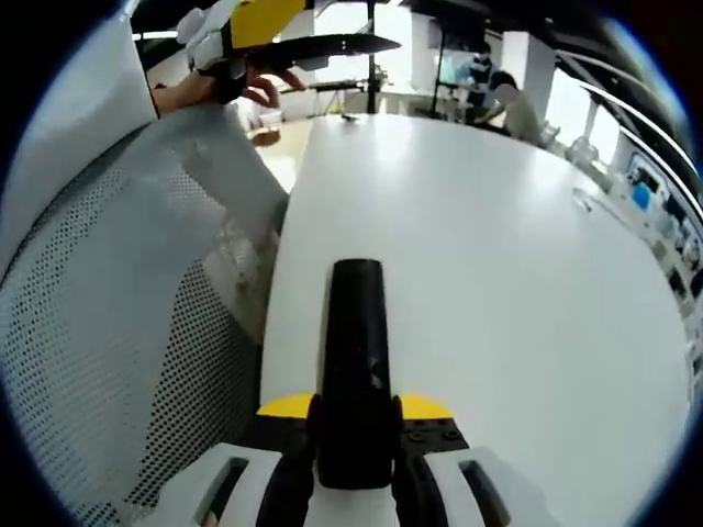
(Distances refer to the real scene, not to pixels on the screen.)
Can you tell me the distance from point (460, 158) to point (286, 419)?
1.483ft

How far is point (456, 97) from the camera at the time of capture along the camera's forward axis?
1.311 meters

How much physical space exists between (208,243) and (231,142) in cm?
11.2

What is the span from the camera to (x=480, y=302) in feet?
0.531

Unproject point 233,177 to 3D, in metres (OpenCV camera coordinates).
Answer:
(-0.124, -0.107, 0.201)

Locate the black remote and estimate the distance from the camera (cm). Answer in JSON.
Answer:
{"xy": [357, 368], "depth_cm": 10.9}

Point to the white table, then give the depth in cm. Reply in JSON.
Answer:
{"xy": [494, 240], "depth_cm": 20.7}

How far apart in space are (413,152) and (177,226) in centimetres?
37.2

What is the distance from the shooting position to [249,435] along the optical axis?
6.4 cm

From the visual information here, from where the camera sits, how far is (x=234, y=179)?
0.665 feet

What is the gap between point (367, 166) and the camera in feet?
1.002

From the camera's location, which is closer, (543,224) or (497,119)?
(543,224)

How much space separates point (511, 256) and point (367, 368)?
0.616ft

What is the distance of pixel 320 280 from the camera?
0.176 meters

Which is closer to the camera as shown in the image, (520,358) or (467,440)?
(467,440)

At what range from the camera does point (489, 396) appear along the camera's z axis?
11.7 centimetres

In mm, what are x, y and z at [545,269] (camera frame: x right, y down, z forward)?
(204, -12, 183)

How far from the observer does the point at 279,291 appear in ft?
0.556

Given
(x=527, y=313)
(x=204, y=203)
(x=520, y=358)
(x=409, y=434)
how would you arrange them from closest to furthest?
(x=409, y=434) < (x=520, y=358) < (x=527, y=313) < (x=204, y=203)
